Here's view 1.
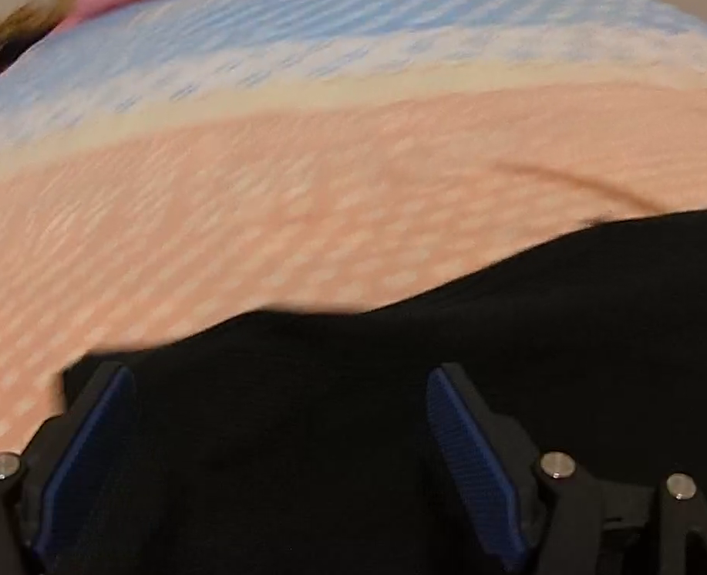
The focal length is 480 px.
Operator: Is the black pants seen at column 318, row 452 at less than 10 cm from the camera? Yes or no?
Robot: No
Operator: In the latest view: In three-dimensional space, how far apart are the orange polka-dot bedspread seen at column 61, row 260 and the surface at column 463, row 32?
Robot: Around 50.4 cm
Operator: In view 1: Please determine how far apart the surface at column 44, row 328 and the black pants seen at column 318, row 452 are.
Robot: Around 17.2 cm
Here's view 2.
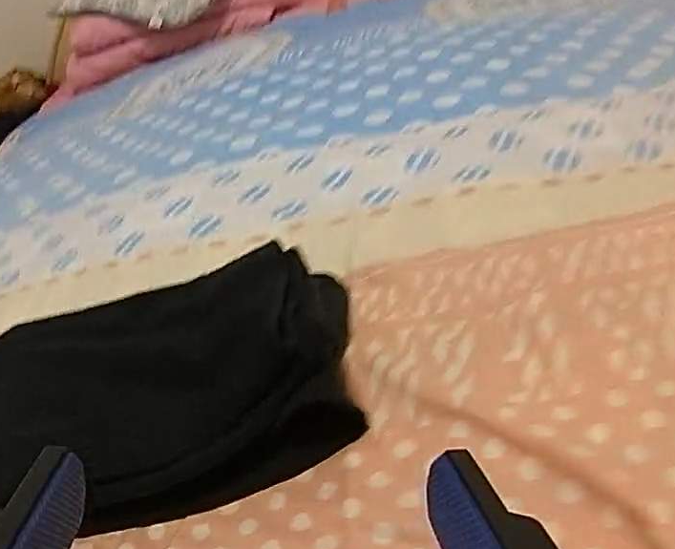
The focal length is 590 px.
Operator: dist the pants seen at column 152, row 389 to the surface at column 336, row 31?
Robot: Around 83.1 cm
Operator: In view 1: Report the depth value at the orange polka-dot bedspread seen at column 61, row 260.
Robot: Around 26.1 cm
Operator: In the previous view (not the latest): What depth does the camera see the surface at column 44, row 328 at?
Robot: Around 21.9 cm
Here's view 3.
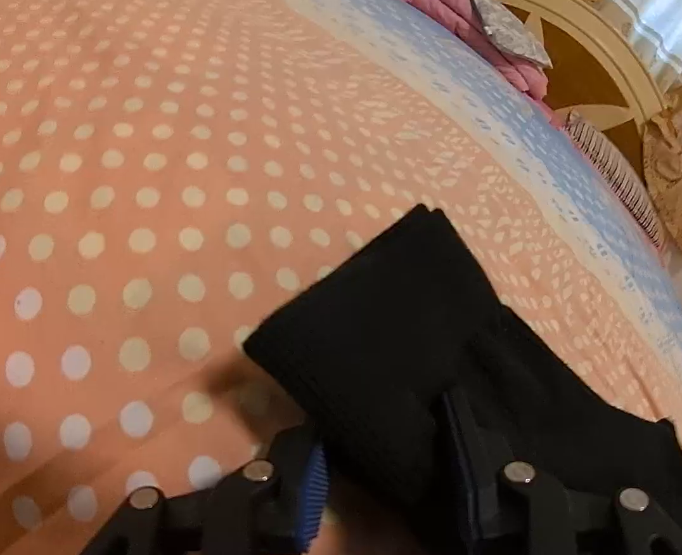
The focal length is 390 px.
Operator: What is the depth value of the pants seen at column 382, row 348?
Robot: Around 11.7 cm
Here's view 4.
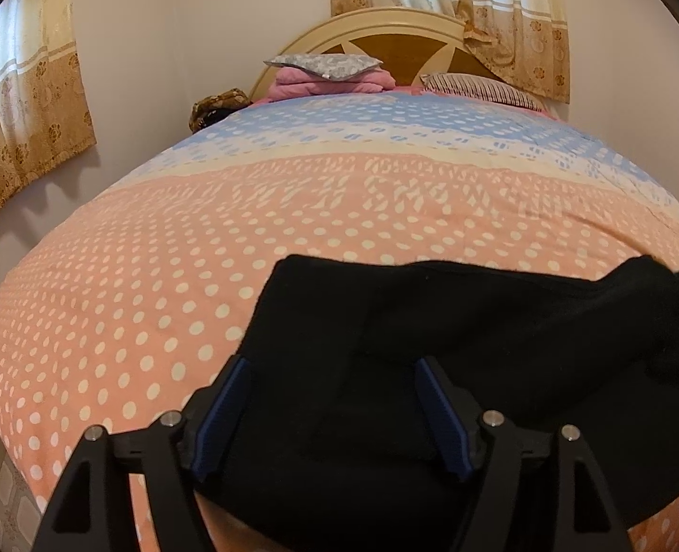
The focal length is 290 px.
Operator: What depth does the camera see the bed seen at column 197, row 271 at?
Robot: Around 18.5 cm
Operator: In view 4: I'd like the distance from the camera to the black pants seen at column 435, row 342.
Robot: Around 11.9 cm
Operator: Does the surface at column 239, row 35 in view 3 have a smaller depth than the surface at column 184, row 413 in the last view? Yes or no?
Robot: No
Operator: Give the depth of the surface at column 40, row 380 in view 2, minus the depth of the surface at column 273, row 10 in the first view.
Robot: -37.2 cm
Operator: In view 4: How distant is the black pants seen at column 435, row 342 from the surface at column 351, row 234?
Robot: Around 11.2 cm
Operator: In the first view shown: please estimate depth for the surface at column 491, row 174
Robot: Around 27.9 cm
